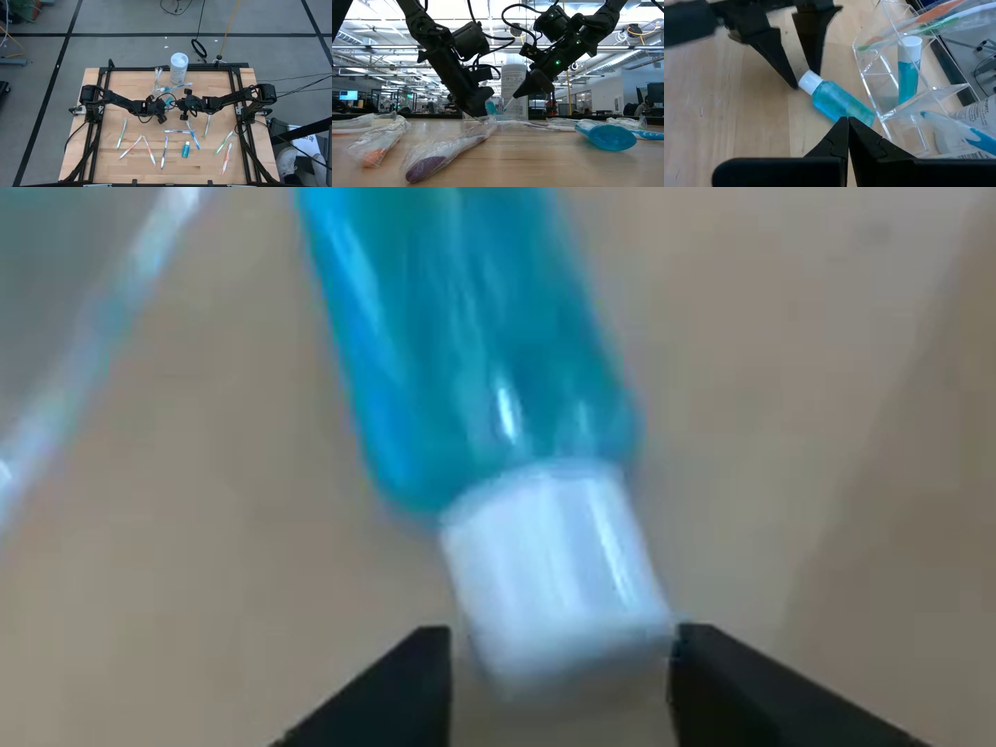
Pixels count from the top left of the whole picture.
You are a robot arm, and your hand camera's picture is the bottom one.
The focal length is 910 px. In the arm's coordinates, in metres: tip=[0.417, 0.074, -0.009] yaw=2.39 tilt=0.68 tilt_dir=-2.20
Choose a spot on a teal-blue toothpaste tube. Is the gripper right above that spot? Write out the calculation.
Teal-blue toothpaste tube: pixel (465, 295)
Spot straight below the gripper: (558, 656)
Gap right in the image ≈ -0.009 m
Gap up in the image ≈ 0.036 m
Image right, in the arm's axes = (cos(yaw), sin(yaw)) = (cos(2.39), sin(2.39)) = (-0.731, 0.683)
Image up, in the arm's axes = (-sin(yaw), cos(yaw)) = (-0.683, -0.731)
Move = gap right × image right + gap up × image up = -0.009 × (-0.731, 0.683) + 0.036 × (-0.683, -0.731) = (-0.018, -0.032) m
Target = tip + move = (0.417, 0.074) + (-0.018, -0.032) = (0.399, 0.042) m
Length of the move = √((-0.018)² + (-0.032)²) = 0.037 m
Lined up (within 0.02 m)? 0.037 ≥ 0.02, so no
